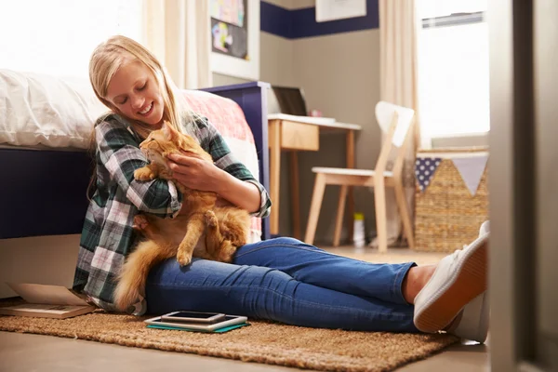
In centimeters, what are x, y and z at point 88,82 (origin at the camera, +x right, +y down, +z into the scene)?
(-59, -32, 220)

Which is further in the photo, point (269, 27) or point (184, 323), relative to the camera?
point (269, 27)

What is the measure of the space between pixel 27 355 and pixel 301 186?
11.8 ft

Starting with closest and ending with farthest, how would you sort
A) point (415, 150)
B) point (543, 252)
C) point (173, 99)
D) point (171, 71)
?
point (543, 252), point (173, 99), point (171, 71), point (415, 150)

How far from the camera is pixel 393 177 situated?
4.13 metres

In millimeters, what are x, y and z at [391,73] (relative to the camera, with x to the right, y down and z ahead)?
(711, -711, 4438)

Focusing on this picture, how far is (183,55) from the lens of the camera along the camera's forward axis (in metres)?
3.71

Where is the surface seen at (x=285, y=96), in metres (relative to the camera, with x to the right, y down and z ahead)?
(0.04, -0.57, 4.52)

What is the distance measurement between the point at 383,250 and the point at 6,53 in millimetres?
2147

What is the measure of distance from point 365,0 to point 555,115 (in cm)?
415

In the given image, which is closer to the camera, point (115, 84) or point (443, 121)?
point (115, 84)

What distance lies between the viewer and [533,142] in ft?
2.35

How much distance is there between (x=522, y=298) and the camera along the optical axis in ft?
2.35

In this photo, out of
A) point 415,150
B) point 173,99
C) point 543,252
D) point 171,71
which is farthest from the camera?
point 415,150

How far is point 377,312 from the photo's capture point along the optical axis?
144 centimetres

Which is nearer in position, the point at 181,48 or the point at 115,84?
the point at 115,84

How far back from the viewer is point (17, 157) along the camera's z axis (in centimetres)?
191

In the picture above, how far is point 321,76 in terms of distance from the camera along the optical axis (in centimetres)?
487

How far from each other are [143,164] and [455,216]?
2.64m

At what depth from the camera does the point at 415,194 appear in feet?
13.9

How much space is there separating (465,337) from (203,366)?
1.76 ft

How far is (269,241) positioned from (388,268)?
0.37m

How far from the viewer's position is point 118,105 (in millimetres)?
1787
